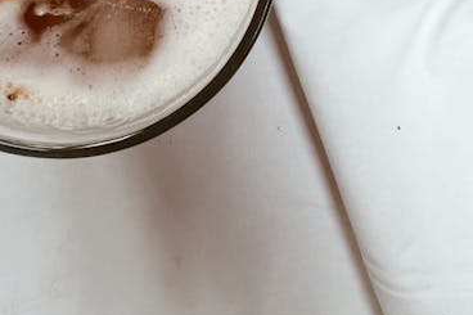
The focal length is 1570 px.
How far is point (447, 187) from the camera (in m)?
0.343
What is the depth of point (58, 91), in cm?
30.7
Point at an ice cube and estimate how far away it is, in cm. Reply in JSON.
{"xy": [98, 22], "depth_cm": 30.3}
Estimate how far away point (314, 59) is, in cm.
34.2
